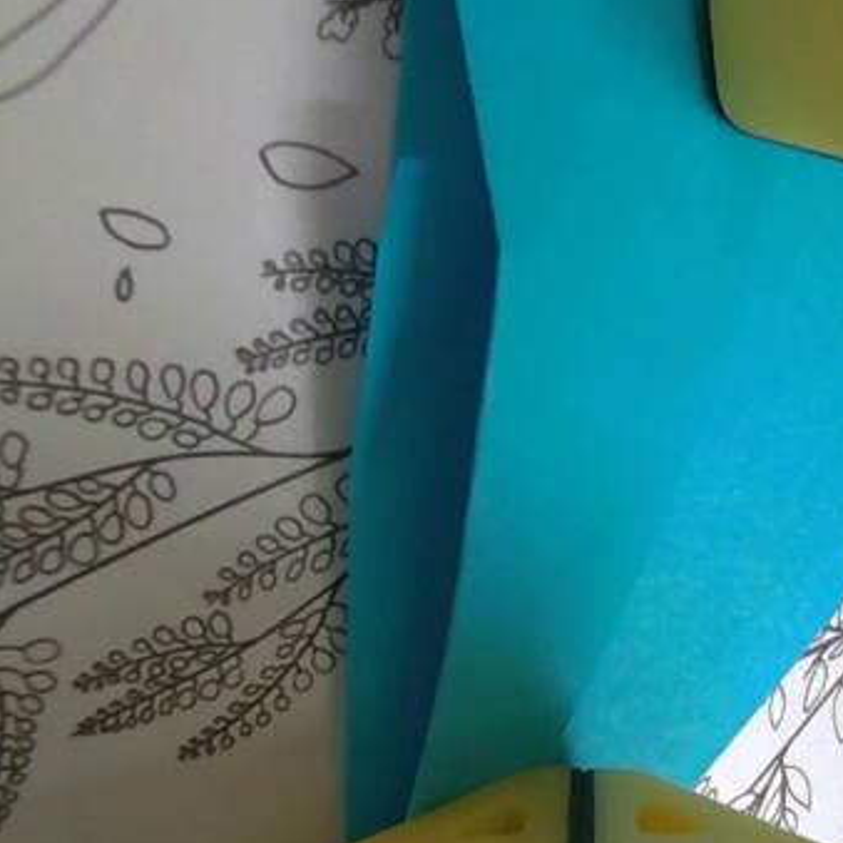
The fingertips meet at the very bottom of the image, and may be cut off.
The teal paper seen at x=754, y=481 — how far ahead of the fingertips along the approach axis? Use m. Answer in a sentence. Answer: Projected onto the approach axis, the distance from the fingertips to the teal paper seen at x=754, y=481 comes to 0.019 m.
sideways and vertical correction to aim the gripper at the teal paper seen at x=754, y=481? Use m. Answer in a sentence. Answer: Aiming the tool tip at the teal paper seen at x=754, y=481 without moving forward requires 0.018 m to the right and 0.026 m up.
